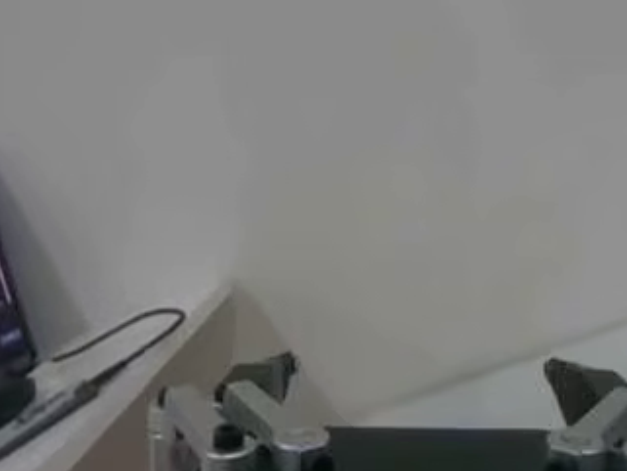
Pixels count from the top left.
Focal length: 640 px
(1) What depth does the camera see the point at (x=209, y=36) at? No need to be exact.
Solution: 26 in, roughly.
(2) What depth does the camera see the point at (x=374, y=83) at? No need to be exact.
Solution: 25 in, roughly.
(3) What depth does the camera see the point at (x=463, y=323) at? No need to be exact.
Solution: 26 in, roughly.
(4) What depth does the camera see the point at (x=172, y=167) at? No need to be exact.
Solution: 28 in, roughly.
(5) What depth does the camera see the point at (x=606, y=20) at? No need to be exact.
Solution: 22 in, roughly.
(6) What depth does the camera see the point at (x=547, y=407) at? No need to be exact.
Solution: 22 in, roughly.
